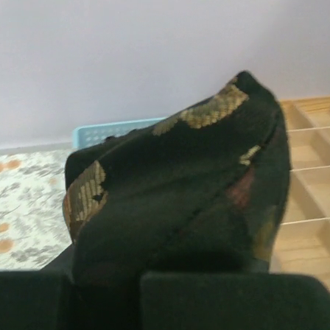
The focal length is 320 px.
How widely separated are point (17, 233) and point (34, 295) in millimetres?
557

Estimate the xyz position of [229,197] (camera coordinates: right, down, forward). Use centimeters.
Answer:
(1.3, 0.6, 6.5)

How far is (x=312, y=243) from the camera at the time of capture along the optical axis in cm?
55.7

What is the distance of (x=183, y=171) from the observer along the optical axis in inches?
2.78

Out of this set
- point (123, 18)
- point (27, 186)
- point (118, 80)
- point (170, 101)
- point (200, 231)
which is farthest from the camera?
point (170, 101)

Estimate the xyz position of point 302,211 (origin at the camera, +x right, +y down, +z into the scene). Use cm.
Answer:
(24.3, 8.4, 59.7)

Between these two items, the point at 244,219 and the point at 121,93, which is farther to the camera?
the point at 121,93

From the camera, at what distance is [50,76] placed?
59.8cm

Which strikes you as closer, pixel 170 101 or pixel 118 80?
pixel 118 80

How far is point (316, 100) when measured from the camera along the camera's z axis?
2.625ft

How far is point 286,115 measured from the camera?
2.618 feet

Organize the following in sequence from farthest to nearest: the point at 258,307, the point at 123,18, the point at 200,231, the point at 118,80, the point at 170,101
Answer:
the point at 170,101 → the point at 118,80 → the point at 123,18 → the point at 200,231 → the point at 258,307

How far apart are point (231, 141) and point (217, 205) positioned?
0.015 meters

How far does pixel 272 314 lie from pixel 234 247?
32 millimetres

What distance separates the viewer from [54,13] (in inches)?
20.51

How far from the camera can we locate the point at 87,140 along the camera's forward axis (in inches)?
24.67

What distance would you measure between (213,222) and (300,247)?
0.544m

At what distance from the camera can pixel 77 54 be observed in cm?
58.2

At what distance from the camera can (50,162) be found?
65.2 centimetres

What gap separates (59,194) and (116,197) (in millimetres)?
553

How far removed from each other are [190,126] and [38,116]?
64.7 centimetres

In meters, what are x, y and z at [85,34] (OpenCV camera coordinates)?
(-0.144, -0.235, 0.559)

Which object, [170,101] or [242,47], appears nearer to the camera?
[242,47]
